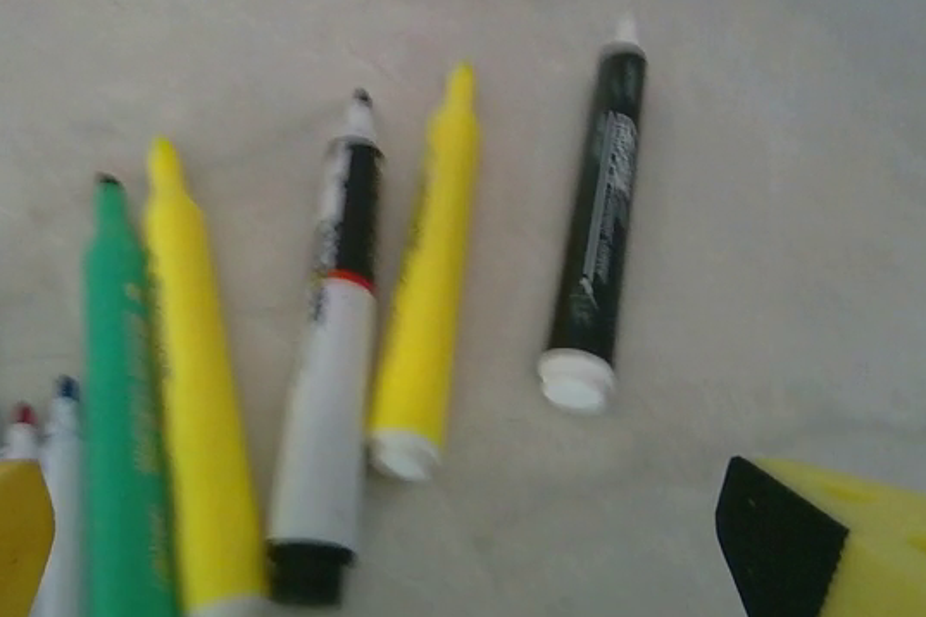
Wrist-cam up/down from the gripper axis toward the thick green marker @ (131, 598) ... down
the thick green marker @ (131, 598) L/R of the fingertips ... left
distance from fingertips to the yellow marker @ (414, 371) (meters) ... 0.049
